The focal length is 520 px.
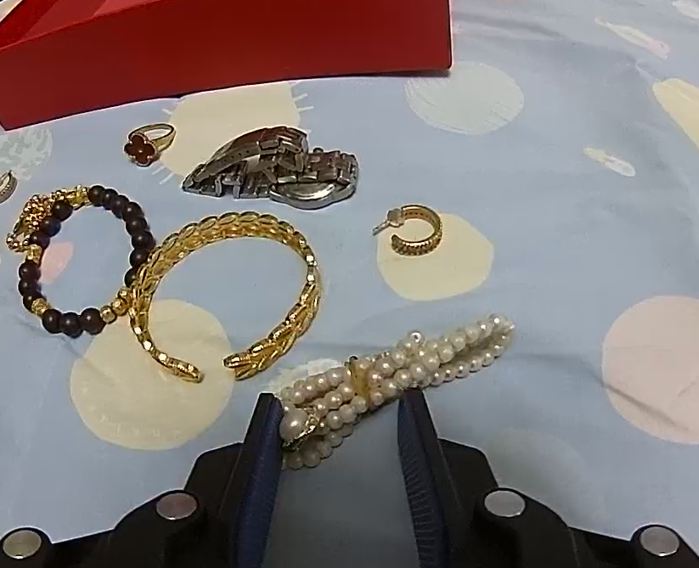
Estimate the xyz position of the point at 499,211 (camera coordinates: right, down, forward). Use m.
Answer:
(0.047, -0.023, 0.159)

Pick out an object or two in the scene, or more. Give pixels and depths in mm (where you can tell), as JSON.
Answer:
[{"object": "silver watch", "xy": [276, 172], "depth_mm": 171}, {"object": "red flower ring", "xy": [152, 139]}, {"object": "gold bangle", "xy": [236, 297]}, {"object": "pearl bracelet", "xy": [397, 371]}, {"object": "dark bead bracelet", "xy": [92, 263]}]

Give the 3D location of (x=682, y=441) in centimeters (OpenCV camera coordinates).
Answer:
(8.6, 4.1, 11.0)

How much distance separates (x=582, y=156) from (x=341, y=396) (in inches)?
4.61

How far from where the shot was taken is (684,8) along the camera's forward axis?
22.1 cm

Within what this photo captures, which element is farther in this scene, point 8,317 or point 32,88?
point 32,88

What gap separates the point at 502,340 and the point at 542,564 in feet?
0.247

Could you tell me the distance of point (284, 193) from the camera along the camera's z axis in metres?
0.171

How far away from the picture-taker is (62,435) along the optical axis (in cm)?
13.4

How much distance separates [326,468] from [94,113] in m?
0.200

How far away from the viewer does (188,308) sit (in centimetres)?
15.4

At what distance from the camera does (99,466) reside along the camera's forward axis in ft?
0.419

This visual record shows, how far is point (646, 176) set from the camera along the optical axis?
0.158 meters

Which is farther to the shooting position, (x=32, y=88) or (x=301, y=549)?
(x=32, y=88)

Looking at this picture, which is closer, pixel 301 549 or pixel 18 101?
pixel 301 549

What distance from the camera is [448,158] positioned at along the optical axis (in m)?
0.175

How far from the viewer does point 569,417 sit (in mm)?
120

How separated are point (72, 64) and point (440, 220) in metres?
0.178
